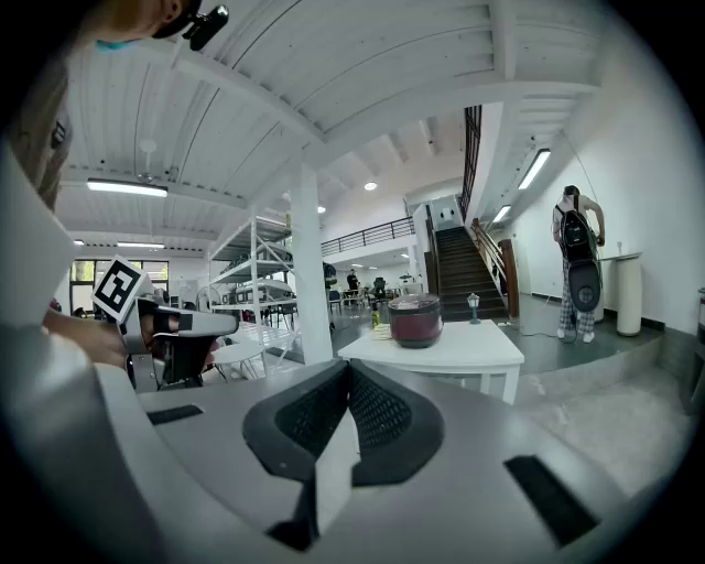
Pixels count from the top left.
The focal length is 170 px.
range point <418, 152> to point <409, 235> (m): 3.792
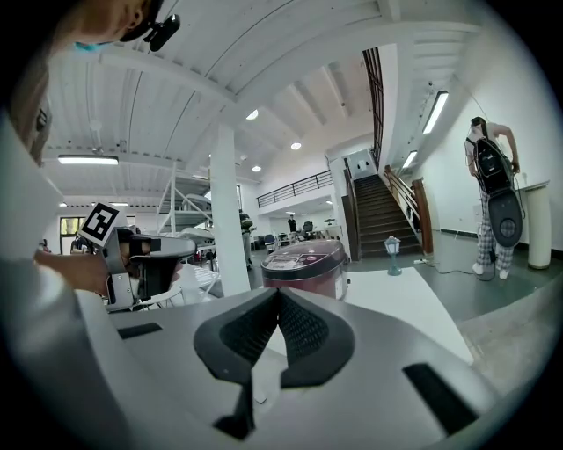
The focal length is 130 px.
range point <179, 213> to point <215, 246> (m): 0.561
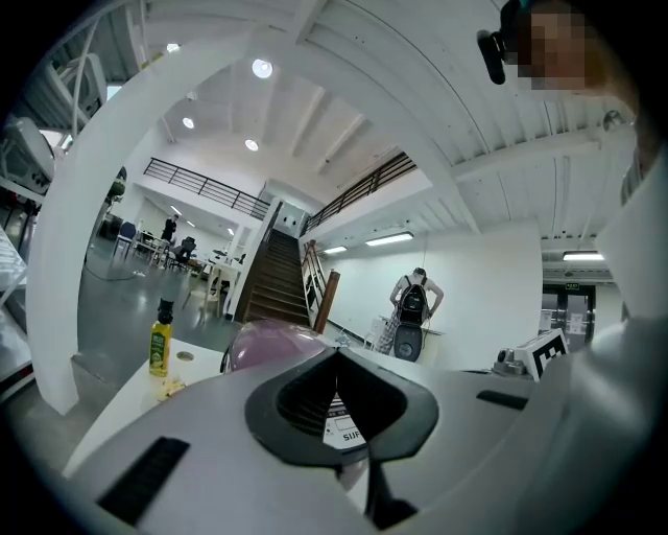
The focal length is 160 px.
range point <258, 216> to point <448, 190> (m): 6.434
